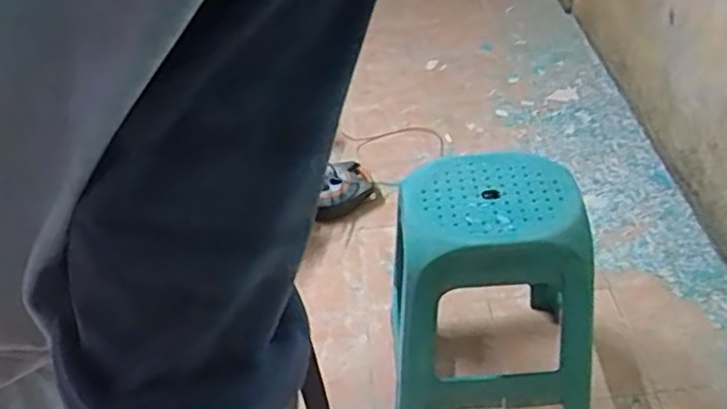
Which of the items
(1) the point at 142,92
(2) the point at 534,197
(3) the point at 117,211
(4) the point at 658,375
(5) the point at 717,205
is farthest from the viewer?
(5) the point at 717,205

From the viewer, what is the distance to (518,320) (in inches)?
61.72

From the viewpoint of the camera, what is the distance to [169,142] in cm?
20.2

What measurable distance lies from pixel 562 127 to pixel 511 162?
0.856 m

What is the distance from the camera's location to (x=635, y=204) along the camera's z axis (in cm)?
177.0

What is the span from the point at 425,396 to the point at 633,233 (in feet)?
2.548

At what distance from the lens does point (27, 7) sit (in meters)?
0.191

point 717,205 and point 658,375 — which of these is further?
point 717,205

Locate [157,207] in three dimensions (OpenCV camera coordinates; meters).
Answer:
(-0.063, 0.001, 0.212)

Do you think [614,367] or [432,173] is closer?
[432,173]

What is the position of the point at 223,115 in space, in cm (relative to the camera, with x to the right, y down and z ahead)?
(-4.1, -2.6, 20.4)

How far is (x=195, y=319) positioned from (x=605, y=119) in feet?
6.325

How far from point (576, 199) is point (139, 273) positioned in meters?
1.024

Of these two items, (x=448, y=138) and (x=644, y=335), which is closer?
(x=644, y=335)

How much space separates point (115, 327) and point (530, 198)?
3.258 feet

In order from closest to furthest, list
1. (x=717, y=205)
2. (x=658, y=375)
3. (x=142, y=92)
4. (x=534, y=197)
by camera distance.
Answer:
(x=142, y=92) < (x=534, y=197) < (x=658, y=375) < (x=717, y=205)

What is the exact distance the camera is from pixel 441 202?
3.824ft

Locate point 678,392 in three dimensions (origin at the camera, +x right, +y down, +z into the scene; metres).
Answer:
(0.645, 0.384, 1.403)

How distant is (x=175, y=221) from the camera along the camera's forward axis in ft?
0.703

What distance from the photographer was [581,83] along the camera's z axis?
213.0 centimetres

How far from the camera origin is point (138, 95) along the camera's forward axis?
19.1 cm

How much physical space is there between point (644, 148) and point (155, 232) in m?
1.864

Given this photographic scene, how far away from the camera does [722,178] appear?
61.14 inches
